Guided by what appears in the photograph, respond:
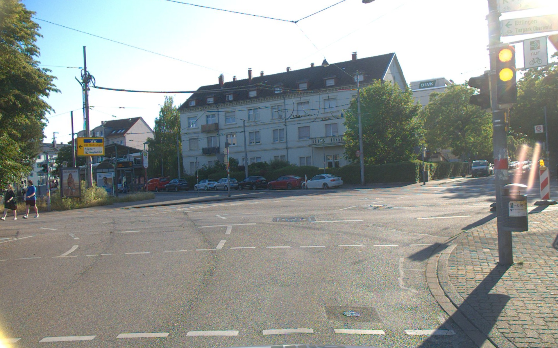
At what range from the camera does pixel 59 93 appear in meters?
32.6

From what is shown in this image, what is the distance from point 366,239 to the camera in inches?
393

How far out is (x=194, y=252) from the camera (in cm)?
900

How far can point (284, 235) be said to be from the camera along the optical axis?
1091cm

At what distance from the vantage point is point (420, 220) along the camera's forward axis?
12.7m

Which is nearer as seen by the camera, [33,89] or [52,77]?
[33,89]

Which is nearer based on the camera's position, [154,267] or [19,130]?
[154,267]

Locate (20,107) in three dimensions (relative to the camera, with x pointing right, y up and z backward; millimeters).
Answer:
(-17102, 3978, -30552)

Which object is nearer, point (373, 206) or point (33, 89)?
point (373, 206)

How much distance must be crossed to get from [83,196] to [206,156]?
152ft

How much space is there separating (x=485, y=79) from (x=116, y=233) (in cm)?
980

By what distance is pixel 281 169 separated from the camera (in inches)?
2145

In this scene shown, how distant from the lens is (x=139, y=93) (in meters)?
31.3

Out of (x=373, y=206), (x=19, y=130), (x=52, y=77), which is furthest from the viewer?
(x=19, y=130)

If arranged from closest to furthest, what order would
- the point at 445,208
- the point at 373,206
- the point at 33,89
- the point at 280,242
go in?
the point at 280,242 → the point at 445,208 → the point at 373,206 → the point at 33,89

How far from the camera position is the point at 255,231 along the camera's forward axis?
456 inches

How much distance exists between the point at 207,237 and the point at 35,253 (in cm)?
366

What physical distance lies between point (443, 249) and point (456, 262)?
4.05ft

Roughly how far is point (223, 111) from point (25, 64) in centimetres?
4717

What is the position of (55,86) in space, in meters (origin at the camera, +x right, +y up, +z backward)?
(-15.69, 5.59, -32.35)

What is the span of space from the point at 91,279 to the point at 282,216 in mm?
8169

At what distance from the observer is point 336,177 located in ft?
147

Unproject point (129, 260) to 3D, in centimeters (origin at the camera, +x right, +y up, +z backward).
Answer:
(-281, -156, -853)
